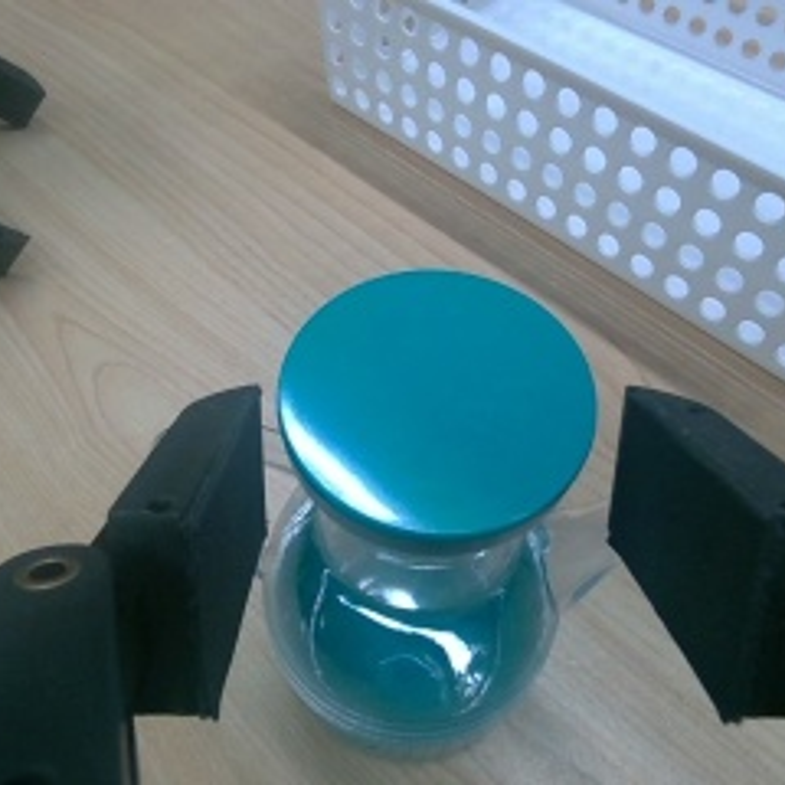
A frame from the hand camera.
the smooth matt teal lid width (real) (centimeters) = 4.2
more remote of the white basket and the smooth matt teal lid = white basket
